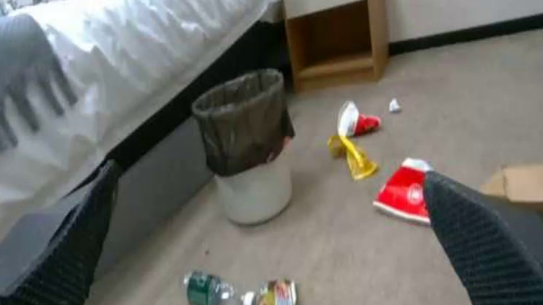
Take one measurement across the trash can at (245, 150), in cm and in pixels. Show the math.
Actual size ≈ 22.8 cm
Edge pixels: (206, 161), (292, 137)
Apparent size = sqrt((292 - 206)^2 + (161 - 137)^2) = 89 px
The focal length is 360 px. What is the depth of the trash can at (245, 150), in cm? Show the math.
Distance from the camera = focal length * actual size / apparent size = 360 * 22.8 / 89 = 92.2 cm
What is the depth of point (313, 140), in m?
1.274
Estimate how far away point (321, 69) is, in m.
1.657
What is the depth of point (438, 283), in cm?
64.6
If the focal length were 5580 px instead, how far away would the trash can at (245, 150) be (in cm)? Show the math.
Distance from the camera = focal length * actual size / apparent size = 5580 * 22.8 / 89 = 1429.5 cm
